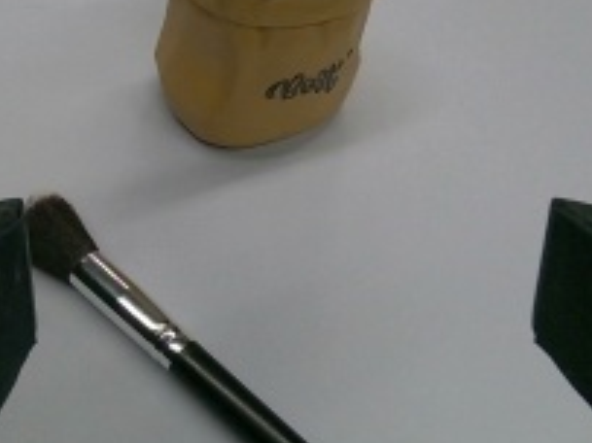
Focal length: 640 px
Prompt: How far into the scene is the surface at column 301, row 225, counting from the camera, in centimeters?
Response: 24.0 cm from the camera.

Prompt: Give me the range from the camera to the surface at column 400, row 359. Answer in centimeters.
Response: The depth is 21.2 cm.

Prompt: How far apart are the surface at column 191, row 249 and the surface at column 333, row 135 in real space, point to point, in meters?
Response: ~0.086 m

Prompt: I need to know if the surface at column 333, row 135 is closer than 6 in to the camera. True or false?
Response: False

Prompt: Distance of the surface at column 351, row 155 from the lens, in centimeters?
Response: Roughly 26.8 cm.

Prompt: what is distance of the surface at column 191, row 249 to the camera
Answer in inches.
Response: Its depth is about 8.9 in.

